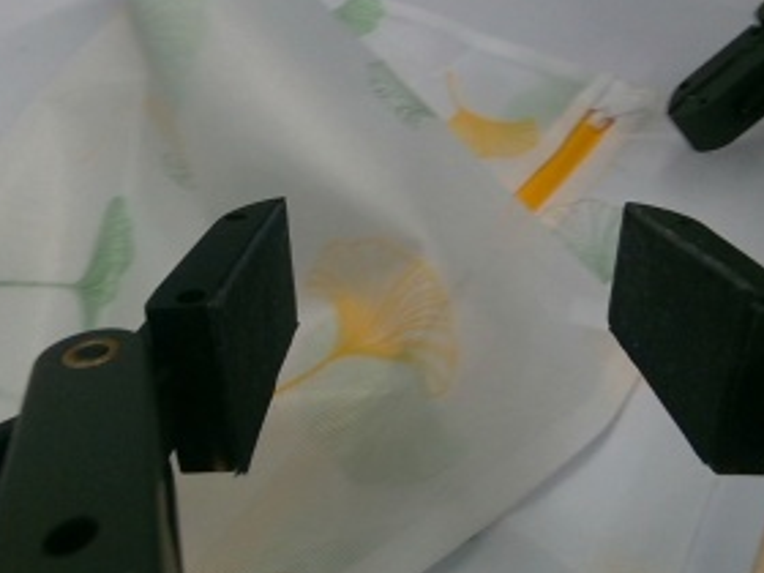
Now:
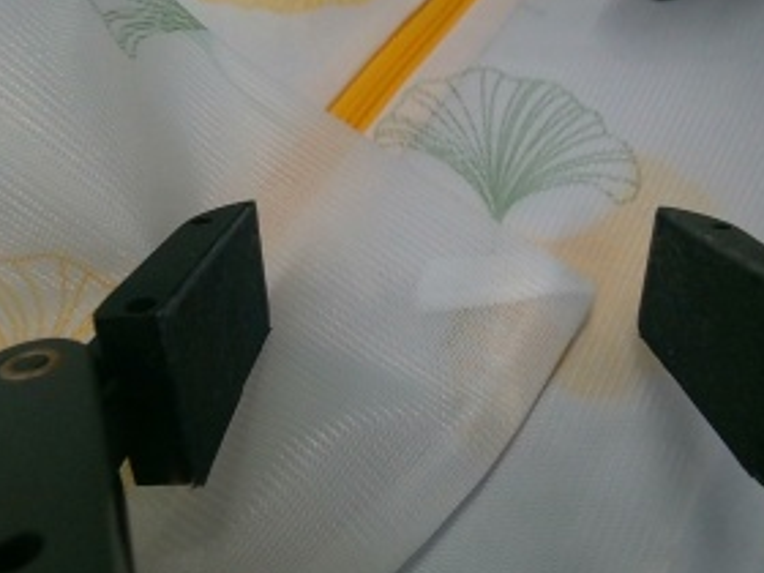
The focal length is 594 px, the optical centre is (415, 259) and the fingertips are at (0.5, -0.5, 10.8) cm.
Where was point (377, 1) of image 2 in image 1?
[522, 156]
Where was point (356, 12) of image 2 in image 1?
[509, 161]
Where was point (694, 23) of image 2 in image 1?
[718, 180]
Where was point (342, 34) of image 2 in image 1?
[502, 173]
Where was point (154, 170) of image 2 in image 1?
[421, 220]
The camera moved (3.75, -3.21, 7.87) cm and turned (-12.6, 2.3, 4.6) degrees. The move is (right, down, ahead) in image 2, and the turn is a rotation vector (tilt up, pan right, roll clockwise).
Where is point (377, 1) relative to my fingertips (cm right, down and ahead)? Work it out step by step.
In image 1: (522, 156)
Lens distortion: small
Without the rotation = (522, 156) rotated by (12.6, -2.3, -4.6) degrees = (489, 7)
Disparity in x = 489 − 377 = 112 px
Pixels from centre = 489 − 415 = 74 px
Depth = (focal length × move right − pixels from centre × move ahead) ÷ disparity = (594 × 3.75 − 74 × 7.87) ÷ 112 = (2227.5 − 582.38) ÷ 112 = 1645.12 ÷ 112 = 14.7 cm
Right of the camera = (x − centre x) × depth ÷ focal length = (377 − 415) × 14.7 ÷ 594 = -0.9 cm
Down from the camera = (y − centre y) × depth ÷ focal length = (1 − 259) × 14.7 ÷ 594 = -6.4 cm
From the fingertips = (right, down, depth) − fingertips = (-0.9, -6.4, 14.7) − (0.5, -0.5, 10.8) = (-1.4, -5.9, 3.9) cm
If I closed now, would that point be between the fingertips? no
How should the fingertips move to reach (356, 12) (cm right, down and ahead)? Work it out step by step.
In image 1: (509, 161)
Lens distortion: small
Without the rotation = (509, 161) rotated by (12.6, -2.3, -4.6) degrees = (476, 14)
Disparity in x = 476 − 356 = 120 px
Pixels from centre = 476 − 415 = 61 px
Depth = (focal length × move right − pixels from centre × move ahead) ÷ disparity = (594 × 3.75 − 61 × 7.87) ÷ 120 = (2227.5 − 480.07) ÷ 120 = 1747.43 ÷ 120 = 14.6 cm
Right of the camera = (x − centre x) × depth ÷ focal length = (356 − 415) × 14.6 ÷ 594 = -1.5 cm
Down from the camera = (y − centre y) × depth ÷ focal length = (12 − 259) × 14.6 ÷ 594 = -6.1 cm
From the fingertips = (right, down, depth) − fingertips = (-1.5, -6.1, 14.6) − (0.5, -0.5, 10.8) = (-2.0, -5.6, 3.8) cm
If I closed now, would that point be between the fingertips? no
